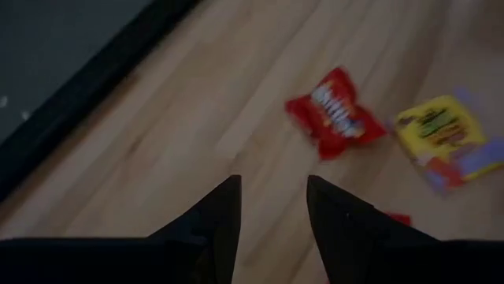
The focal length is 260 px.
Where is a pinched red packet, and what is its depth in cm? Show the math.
Position in the image: (340, 125)
Opposite edges: (315, 89), (351, 144)
Span in the image = √((351 - 315)² + (144 - 89)²) = 66 px
True span ≈ 6.2 cm
Distance from the camera = focal length × true span / span in the image = 260 × 6.2 / 66 = 24.4 cm
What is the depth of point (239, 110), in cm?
25.7
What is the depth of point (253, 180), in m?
0.229
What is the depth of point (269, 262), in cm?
20.2
